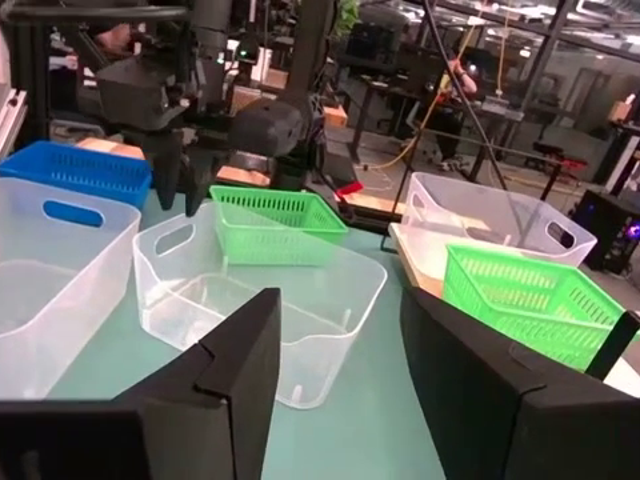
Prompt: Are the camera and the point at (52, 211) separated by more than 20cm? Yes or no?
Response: Yes.

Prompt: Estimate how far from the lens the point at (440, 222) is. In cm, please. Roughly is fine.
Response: 49

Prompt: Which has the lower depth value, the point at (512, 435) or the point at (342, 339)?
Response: point at (512, 435)

